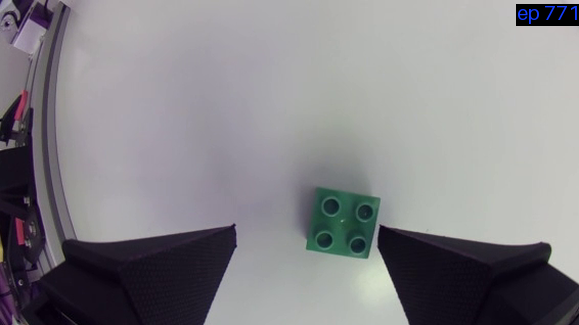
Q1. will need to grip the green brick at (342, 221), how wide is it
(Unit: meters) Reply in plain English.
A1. Around 0.033 metres across.

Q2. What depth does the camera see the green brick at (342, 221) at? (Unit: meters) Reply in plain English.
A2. It's roughly 0.116 metres from the lens.

